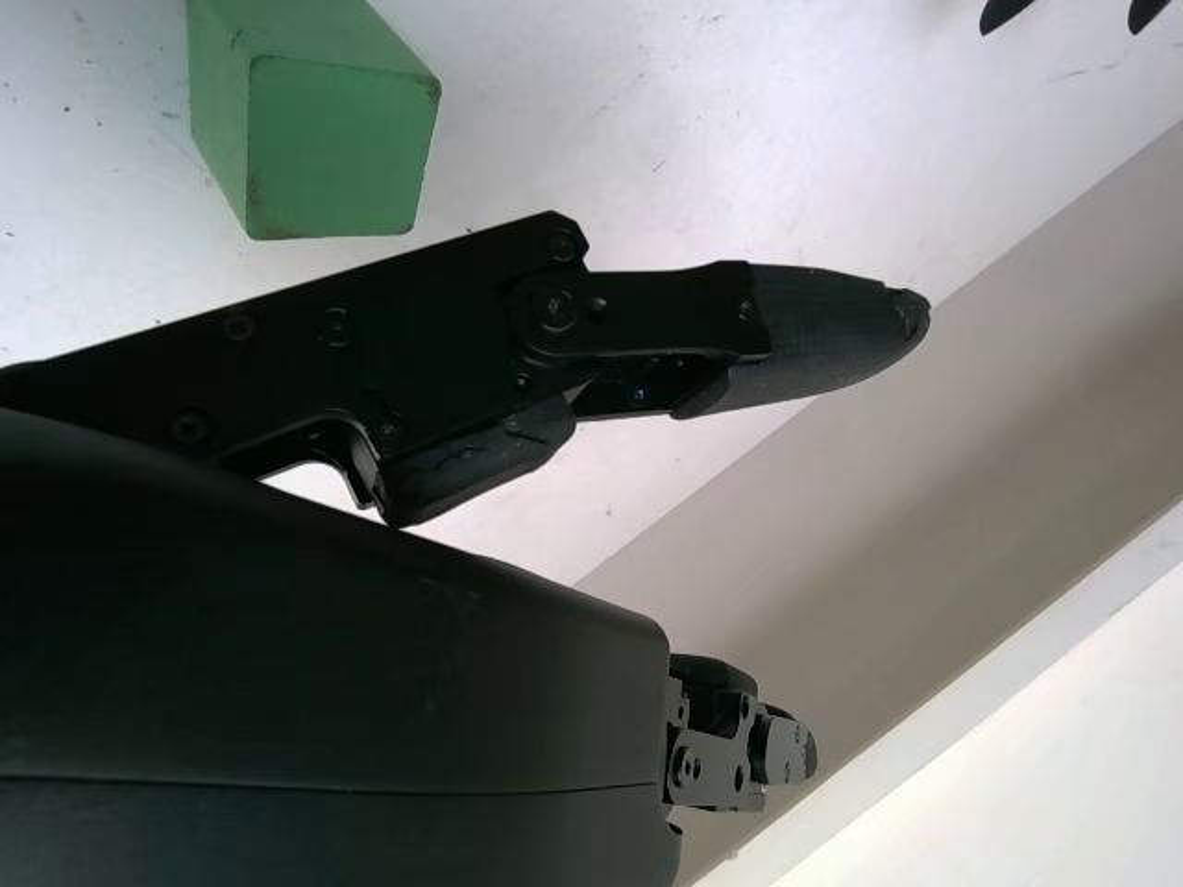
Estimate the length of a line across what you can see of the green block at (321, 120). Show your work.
Real span: about 6.7 cm
Endpoints: (193, 120), (433, 120)
Apparent span = 433 - 193 = 240 px
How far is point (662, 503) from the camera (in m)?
0.646
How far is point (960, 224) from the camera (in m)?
0.579
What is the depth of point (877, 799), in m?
0.603
